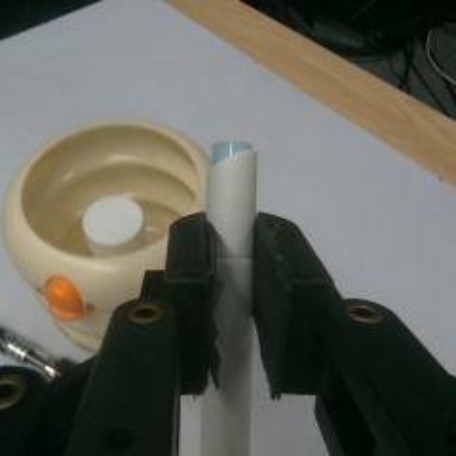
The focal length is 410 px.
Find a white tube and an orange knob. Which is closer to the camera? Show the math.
White tube: at (232, 173), depth ≈ 9.2 cm
Orange knob: at (67, 308), depth ≈ 16.4 cm
Depths: 9.2 < 16.4
Answer: white tube
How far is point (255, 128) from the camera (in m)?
0.347
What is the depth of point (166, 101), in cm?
36.9
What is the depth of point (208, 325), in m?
0.077
